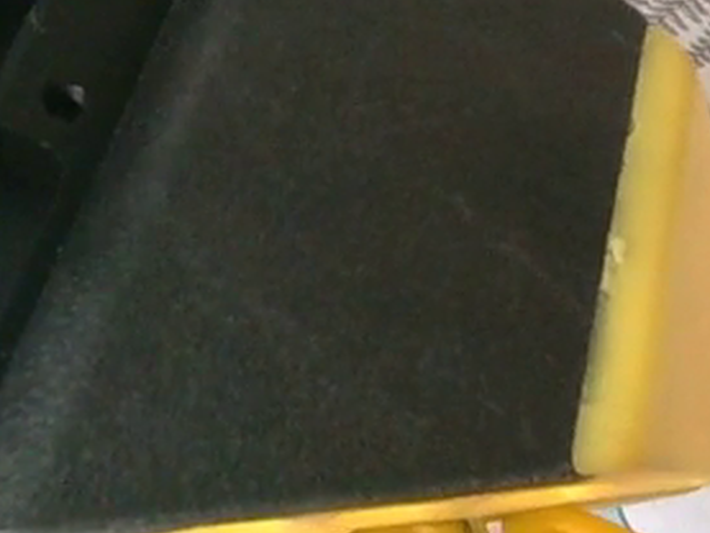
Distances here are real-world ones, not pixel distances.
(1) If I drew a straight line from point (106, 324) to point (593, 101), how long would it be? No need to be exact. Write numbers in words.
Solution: four centimetres
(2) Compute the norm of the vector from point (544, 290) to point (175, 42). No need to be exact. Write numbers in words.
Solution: three centimetres
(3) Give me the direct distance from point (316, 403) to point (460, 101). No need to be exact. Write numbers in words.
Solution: two centimetres
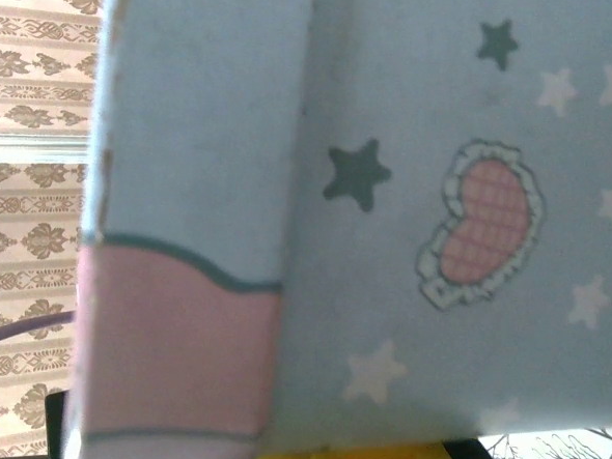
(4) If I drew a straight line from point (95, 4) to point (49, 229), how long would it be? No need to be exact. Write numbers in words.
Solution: forty-three centimetres
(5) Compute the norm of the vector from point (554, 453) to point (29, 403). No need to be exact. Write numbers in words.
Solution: eighty centimetres
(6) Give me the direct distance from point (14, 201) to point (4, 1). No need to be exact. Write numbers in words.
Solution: thirty-eight centimetres
